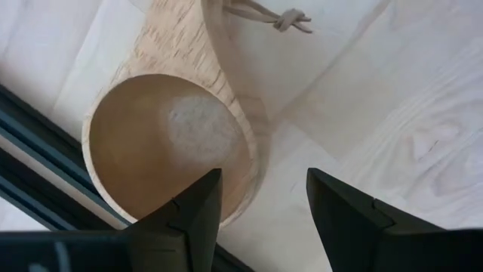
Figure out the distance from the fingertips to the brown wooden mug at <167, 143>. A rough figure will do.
About 4 in.
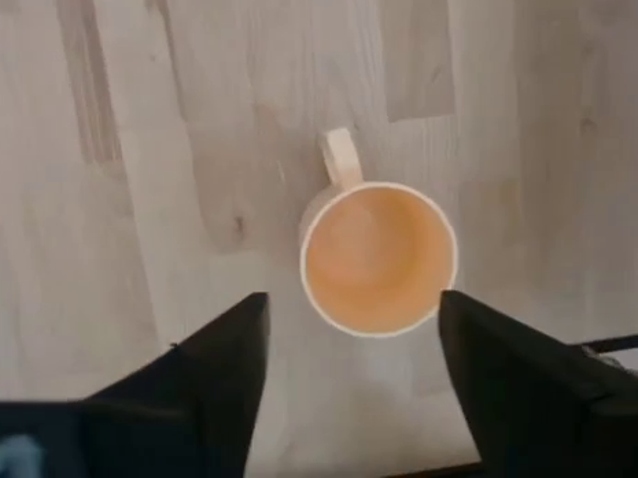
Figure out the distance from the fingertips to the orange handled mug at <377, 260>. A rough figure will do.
About 9 in.
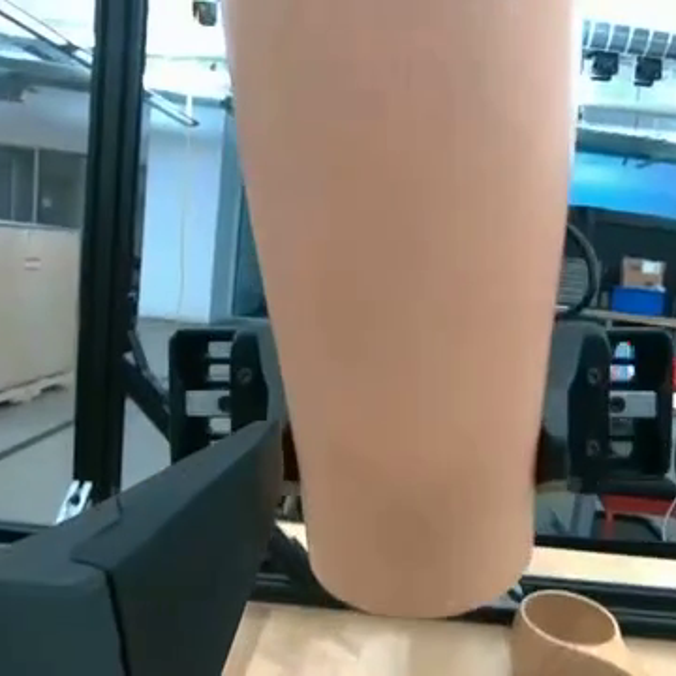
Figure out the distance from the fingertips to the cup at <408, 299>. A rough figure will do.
About 1 in.
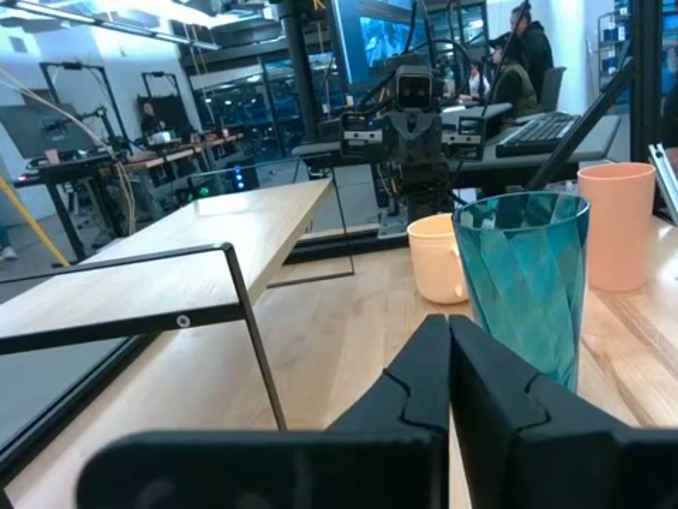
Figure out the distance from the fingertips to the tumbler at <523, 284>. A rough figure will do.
About 7 in.
